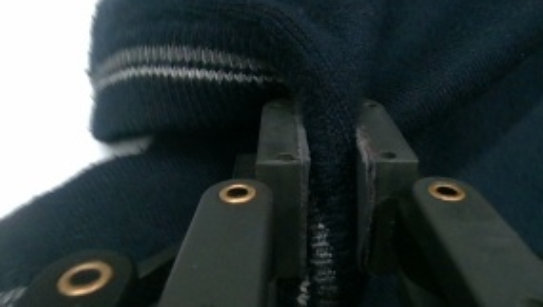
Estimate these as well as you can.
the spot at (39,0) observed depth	8 in.
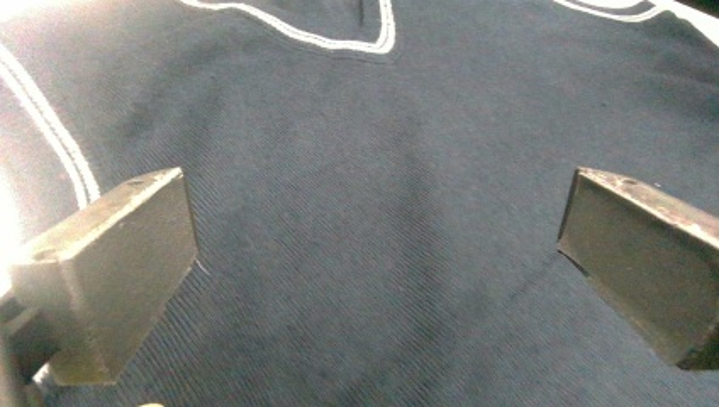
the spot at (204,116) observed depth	7 in.
